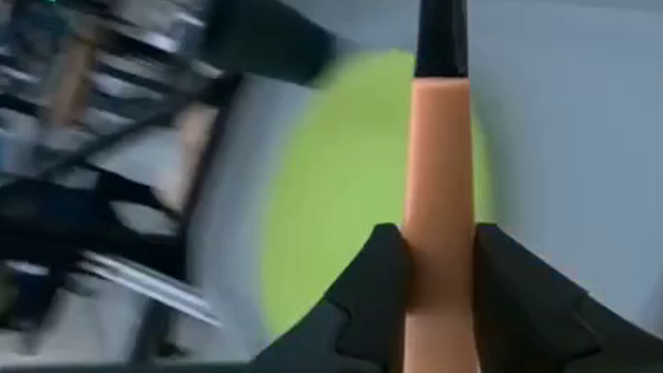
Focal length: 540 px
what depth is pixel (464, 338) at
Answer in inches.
Maybe 3.6 inches.
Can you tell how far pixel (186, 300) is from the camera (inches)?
Its depth is about 22.2 inches.
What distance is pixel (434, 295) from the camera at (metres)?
0.093 metres from the camera.
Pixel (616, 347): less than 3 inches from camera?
yes
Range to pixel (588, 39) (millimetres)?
Its depth is about 286 millimetres.
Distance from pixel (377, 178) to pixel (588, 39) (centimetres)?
Looks like 17.6 centimetres.
